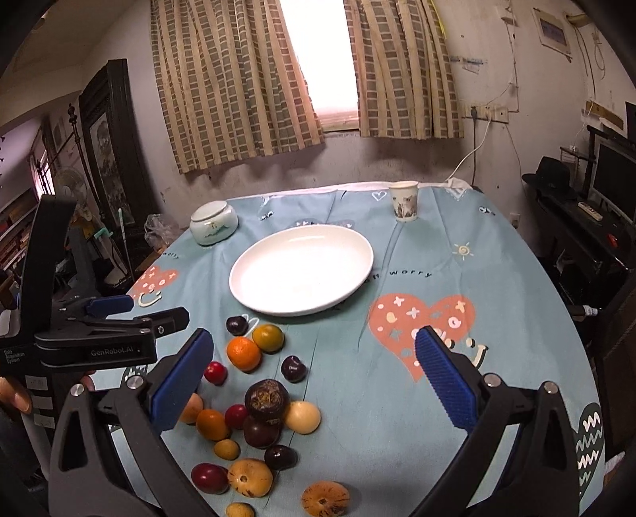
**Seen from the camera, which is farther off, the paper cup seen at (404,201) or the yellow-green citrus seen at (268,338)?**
The paper cup

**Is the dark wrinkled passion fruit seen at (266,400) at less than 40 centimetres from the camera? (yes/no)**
Yes

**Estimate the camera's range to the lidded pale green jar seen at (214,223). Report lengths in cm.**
Approx. 57.6 centimetres

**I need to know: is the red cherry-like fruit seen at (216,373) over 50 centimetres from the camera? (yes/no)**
No

